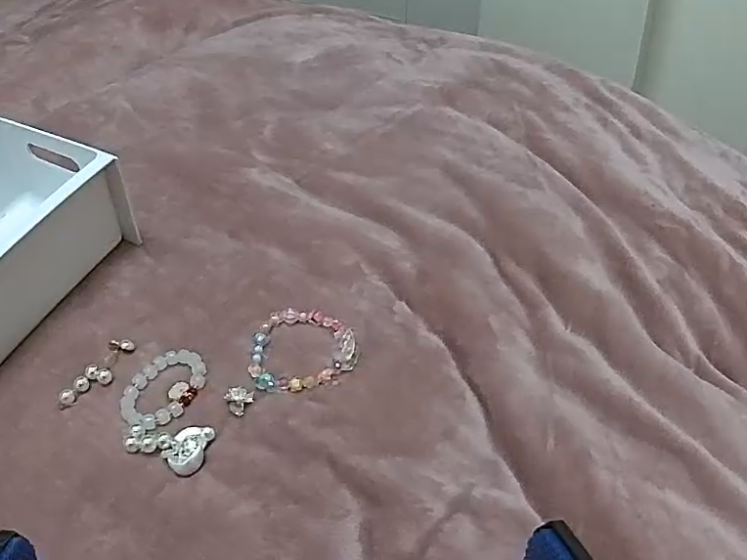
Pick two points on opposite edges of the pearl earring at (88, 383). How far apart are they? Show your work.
Actual size ≈ 7.3 cm
Edge pixels: (65, 408), (130, 339)
Apparent size = √((130 − 65)² + (408 − 339)²) = 95 px
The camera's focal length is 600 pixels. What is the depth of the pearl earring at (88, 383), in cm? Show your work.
Distance = focal length × actual size ÷ apparent size = 600 × 7.3 ÷ 95 = 46.1 cm
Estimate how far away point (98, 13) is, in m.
0.818
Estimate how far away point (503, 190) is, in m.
0.501
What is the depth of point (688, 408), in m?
0.334
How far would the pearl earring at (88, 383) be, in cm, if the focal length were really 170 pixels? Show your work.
Distance = focal length × actual size ÷ apparent size = 170 × 7.3 ÷ 95 = 13.1 cm
